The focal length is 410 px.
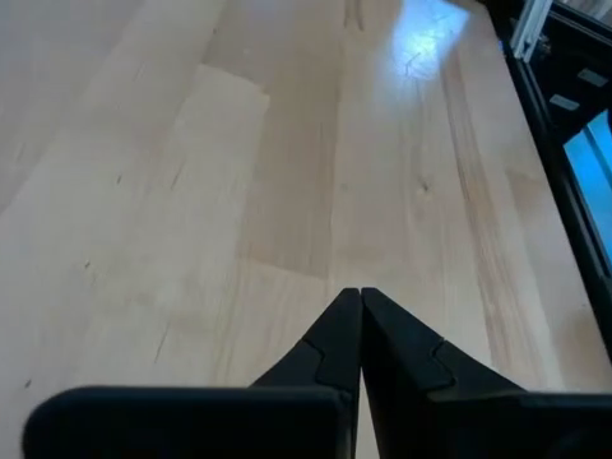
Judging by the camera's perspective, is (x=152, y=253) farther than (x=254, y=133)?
No

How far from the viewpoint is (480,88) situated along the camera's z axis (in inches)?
15.19

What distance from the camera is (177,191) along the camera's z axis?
0.21m

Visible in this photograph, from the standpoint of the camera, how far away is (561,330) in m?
0.25

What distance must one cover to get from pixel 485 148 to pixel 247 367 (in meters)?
0.26

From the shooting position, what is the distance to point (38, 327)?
155mm

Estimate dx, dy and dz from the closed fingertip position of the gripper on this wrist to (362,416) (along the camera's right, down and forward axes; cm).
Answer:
(1.1, 6.1, 6.9)

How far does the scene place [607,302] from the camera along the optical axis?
0.27m

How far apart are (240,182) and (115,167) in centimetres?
6.2

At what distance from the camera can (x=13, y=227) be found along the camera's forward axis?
17.2cm

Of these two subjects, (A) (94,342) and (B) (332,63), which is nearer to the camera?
(A) (94,342)

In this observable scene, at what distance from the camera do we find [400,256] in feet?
0.77

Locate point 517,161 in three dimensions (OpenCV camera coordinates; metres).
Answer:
(0.176, -0.057, 0.338)

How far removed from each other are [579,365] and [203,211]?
0.23 metres

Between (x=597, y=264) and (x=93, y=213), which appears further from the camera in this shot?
(x=597, y=264)

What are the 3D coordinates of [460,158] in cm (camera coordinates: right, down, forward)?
(11.8, -5.4, 31.0)

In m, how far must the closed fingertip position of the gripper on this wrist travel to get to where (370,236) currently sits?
0.13

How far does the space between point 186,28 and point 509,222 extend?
0.857 feet

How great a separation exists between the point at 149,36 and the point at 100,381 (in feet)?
0.70

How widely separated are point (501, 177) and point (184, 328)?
26.1 cm

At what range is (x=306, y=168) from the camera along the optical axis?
248 mm

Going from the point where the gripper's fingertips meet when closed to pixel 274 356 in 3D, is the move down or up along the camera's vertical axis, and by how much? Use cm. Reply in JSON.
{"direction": "down", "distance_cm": 3.5}

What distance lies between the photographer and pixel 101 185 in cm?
19.6

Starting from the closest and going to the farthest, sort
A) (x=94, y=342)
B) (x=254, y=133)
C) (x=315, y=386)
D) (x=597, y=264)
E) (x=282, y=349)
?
1. (x=315, y=386)
2. (x=94, y=342)
3. (x=282, y=349)
4. (x=254, y=133)
5. (x=597, y=264)

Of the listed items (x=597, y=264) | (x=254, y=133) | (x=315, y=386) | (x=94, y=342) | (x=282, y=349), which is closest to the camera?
(x=315, y=386)

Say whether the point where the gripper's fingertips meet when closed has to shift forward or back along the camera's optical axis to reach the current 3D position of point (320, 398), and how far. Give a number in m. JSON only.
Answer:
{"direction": "back", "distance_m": 0.074}

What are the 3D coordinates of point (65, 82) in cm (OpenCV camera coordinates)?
(-12.8, -7.8, 22.3)
